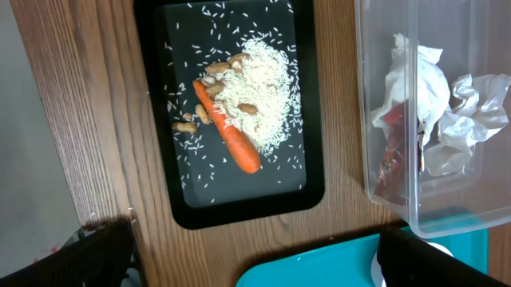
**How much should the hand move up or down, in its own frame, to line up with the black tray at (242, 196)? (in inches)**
Down: 5.6 inches

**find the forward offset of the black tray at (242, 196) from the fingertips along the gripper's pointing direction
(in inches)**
Around 8.2 inches

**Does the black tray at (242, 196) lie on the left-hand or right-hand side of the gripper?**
Left

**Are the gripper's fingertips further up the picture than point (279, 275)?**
Yes

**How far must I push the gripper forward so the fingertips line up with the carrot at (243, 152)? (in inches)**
Around 8.0 inches

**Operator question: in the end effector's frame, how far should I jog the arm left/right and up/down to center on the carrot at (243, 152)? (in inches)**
Left: 0.6 inches and down: 2.9 inches

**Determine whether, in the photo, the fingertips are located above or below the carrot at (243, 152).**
Below

